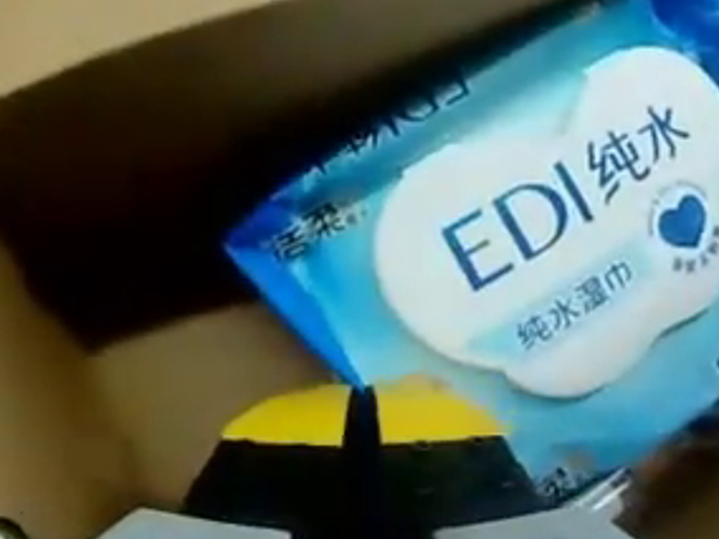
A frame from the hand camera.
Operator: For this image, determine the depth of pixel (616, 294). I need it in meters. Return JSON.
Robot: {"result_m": 0.123}
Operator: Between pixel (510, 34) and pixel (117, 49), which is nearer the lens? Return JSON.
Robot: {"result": "pixel (117, 49)"}
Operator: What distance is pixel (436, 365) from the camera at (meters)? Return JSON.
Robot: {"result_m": 0.126}
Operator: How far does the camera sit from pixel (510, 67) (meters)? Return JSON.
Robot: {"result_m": 0.126}
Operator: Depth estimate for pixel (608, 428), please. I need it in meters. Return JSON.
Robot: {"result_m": 0.124}
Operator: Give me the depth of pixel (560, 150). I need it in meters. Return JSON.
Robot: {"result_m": 0.125}
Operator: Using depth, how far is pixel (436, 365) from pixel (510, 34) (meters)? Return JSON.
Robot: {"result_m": 0.086}
